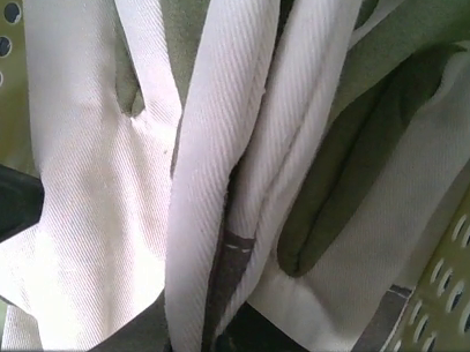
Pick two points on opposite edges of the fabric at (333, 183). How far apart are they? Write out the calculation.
True size ~ 7.6 cm
Edges: (280, 264), (421, 52)
Size in pixels = sqrt((421 - 280)**2 + (264 - 52)**2) = 255 px
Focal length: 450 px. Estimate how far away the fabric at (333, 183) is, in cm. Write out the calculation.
Depth = focal length * true size / size in pixels = 450 * 7.6 / 255 = 13.4 cm
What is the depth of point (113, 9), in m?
0.13
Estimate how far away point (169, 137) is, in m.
0.14
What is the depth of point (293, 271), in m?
0.14
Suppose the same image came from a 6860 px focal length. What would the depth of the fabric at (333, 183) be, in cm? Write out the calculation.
Depth = focal length * true size / size in pixels = 6860 * 7.6 / 255 = 204.5 cm
